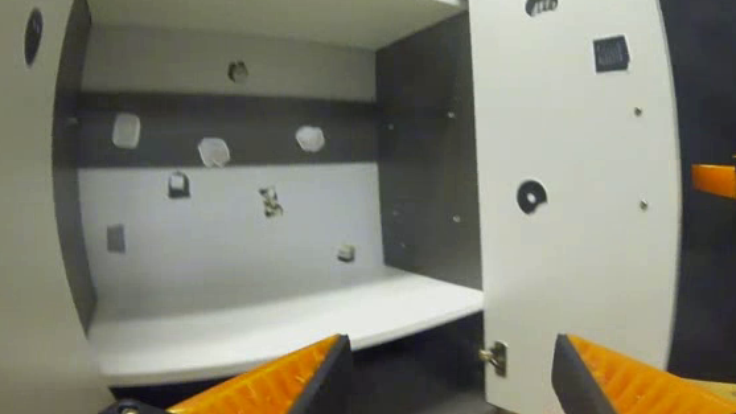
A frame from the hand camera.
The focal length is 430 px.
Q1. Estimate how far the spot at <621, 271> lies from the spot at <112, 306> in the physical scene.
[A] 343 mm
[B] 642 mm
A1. B

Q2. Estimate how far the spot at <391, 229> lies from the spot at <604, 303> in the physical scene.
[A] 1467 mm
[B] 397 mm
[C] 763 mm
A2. B

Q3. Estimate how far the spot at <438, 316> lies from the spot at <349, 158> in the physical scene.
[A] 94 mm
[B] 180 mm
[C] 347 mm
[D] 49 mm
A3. C

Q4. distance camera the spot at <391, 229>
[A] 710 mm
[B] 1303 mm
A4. A

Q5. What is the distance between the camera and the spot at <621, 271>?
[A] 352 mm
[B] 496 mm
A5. A

